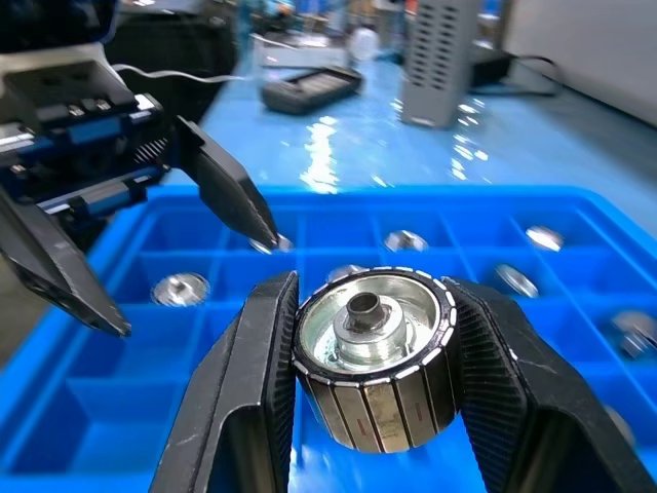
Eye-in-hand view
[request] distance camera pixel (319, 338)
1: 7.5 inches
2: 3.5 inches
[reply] 2
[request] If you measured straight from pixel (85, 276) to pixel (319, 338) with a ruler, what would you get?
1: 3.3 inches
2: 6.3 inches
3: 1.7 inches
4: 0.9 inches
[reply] 1
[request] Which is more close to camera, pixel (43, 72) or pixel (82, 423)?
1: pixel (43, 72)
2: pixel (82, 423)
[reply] 1
